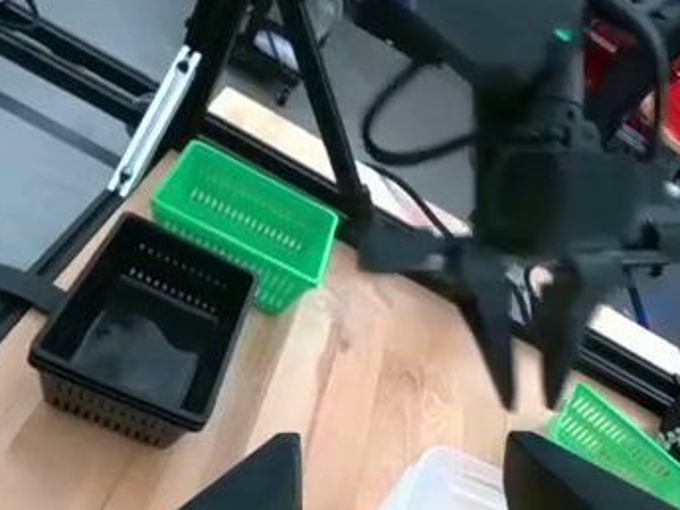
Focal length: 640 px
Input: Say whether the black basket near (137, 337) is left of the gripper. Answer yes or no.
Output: yes
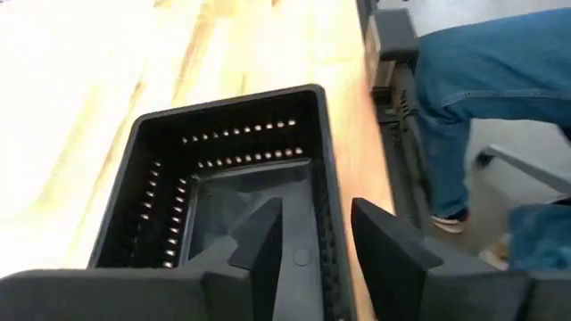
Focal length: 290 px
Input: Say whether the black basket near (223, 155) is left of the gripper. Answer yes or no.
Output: yes
